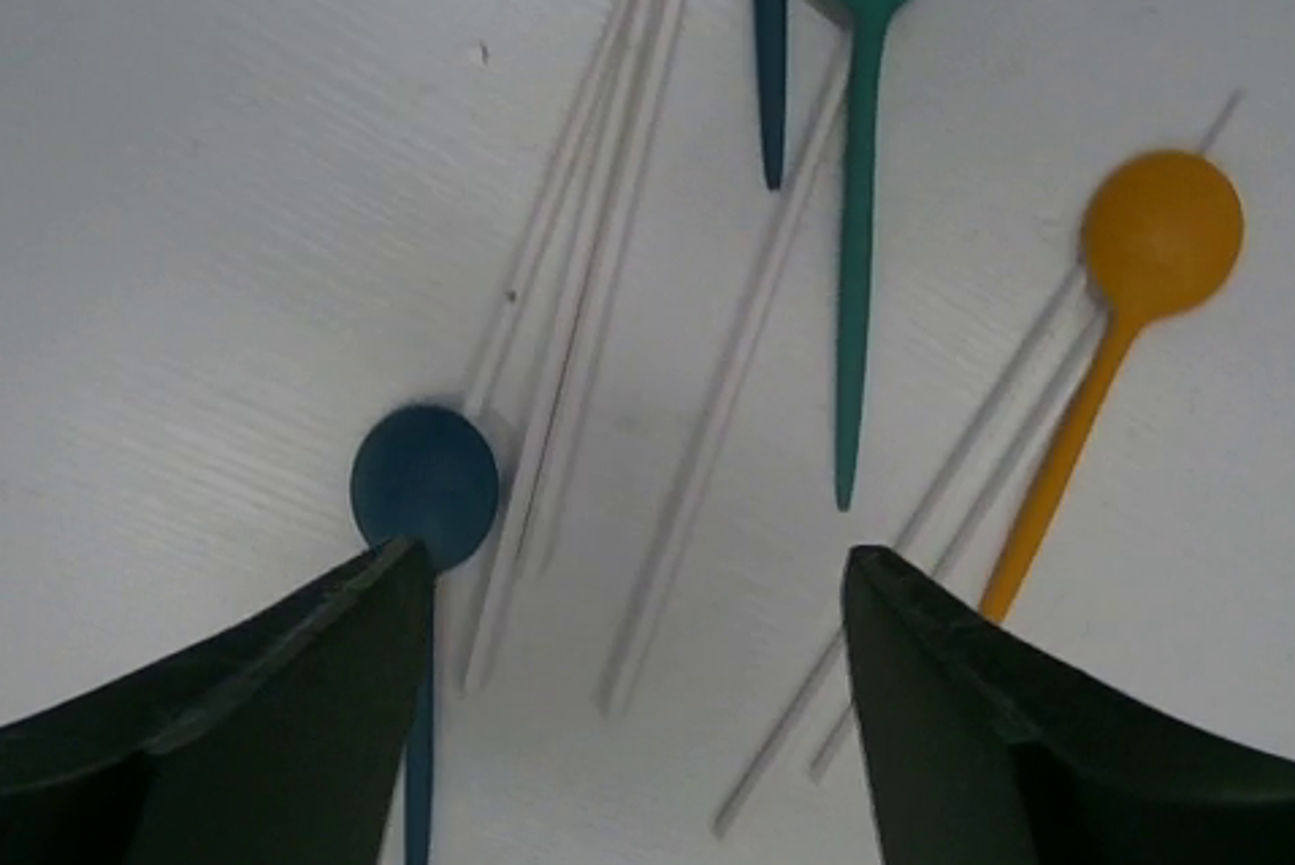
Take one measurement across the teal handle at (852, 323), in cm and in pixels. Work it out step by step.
True size ~ 12.9 cm
Endpoints: (843, 511), (867, 26)
Apparent size = sqrt((867 - 843)**2 + (511 - 26)**2) = 486 px
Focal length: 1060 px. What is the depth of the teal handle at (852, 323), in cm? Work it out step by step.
Distance = focal length * true size / apparent size = 1060 * 12.9 / 486 = 28.1 cm
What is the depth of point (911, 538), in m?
0.310
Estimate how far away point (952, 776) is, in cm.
9.5
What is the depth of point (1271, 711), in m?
0.347
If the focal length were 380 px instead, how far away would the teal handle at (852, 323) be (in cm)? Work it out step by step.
Distance = focal length * true size / apparent size = 380 * 12.9 / 486 = 10.1 cm
